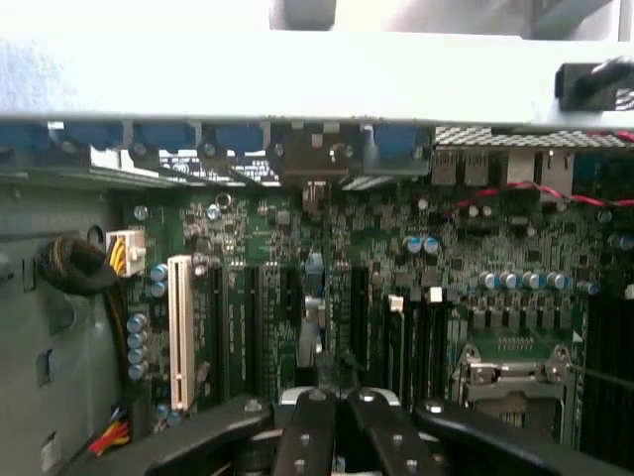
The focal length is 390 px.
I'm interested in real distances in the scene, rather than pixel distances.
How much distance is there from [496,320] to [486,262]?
0.114 feet

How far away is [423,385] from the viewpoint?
23.2 centimetres

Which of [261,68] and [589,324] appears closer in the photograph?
[261,68]

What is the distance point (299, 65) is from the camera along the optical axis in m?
0.073

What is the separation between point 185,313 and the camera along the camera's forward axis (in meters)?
0.219

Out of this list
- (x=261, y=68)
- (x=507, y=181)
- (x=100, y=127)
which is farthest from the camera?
(x=507, y=181)

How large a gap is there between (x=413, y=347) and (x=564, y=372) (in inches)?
3.68

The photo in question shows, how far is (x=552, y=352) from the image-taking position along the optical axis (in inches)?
9.20

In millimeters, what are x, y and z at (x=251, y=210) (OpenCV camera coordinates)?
(-37, -18, 225)

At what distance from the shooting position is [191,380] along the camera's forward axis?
22.4 cm

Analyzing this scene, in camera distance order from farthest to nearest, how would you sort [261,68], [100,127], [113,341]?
1. [113,341]
2. [100,127]
3. [261,68]

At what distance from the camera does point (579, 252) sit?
0.754 ft

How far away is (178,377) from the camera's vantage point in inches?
8.61

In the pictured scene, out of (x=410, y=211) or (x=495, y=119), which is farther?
(x=410, y=211)

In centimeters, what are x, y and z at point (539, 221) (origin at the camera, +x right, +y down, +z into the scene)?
(13.1, -1.2, 22.8)

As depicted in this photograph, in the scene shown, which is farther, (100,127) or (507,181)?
(507,181)

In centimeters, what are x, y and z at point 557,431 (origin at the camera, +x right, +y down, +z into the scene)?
(14.8, 11.6, 23.7)

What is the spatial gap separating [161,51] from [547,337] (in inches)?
9.87

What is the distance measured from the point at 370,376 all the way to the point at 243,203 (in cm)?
12.6

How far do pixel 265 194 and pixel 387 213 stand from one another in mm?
71

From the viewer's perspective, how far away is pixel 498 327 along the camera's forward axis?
0.231m

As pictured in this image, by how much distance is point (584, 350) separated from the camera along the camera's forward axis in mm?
235

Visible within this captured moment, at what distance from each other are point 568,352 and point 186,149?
245mm
